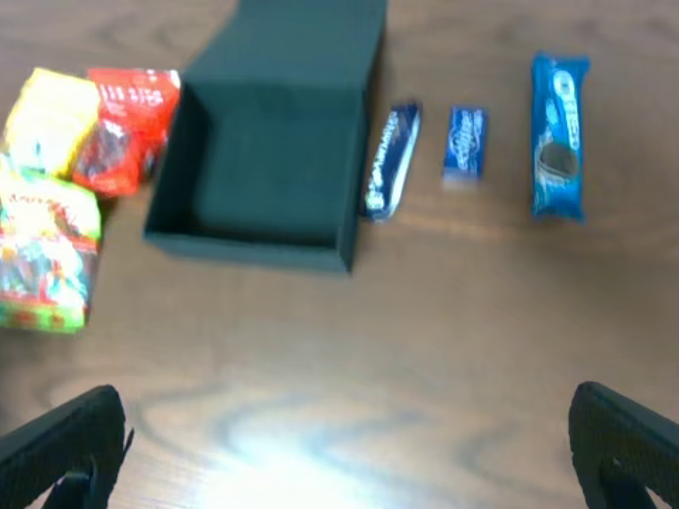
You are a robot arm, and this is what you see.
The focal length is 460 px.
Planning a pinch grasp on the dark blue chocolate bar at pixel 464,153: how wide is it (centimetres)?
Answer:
3.8
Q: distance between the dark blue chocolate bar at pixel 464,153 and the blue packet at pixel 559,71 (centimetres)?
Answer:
13.2
